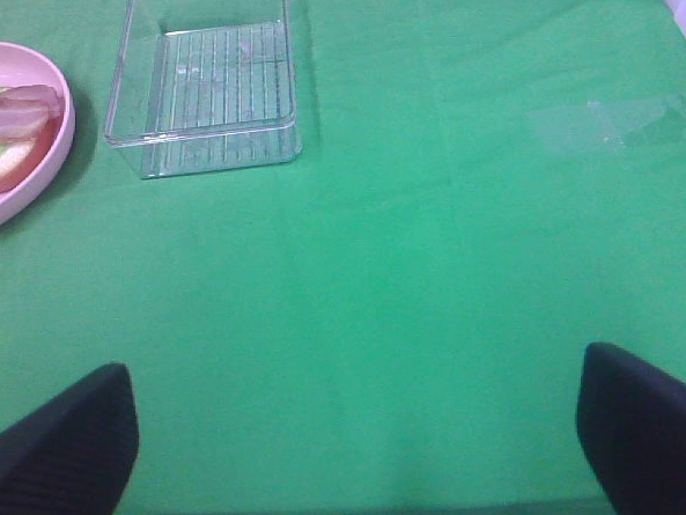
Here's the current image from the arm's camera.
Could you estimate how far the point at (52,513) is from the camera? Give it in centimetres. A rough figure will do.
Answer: 9
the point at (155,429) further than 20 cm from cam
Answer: yes
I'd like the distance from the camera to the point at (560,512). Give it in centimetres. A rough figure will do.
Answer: 29
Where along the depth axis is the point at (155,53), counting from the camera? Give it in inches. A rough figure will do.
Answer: 20
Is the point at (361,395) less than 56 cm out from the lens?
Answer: yes
